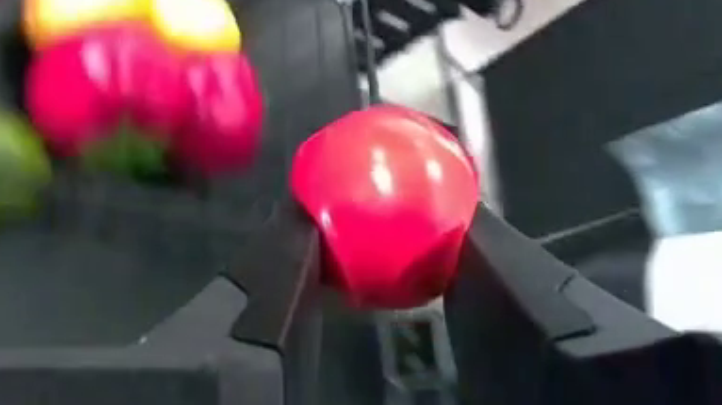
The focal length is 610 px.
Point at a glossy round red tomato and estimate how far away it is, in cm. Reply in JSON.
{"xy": [383, 166], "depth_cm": 9.0}
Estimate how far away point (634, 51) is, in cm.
214.3
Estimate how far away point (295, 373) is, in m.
0.07
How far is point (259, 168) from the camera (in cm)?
41.5
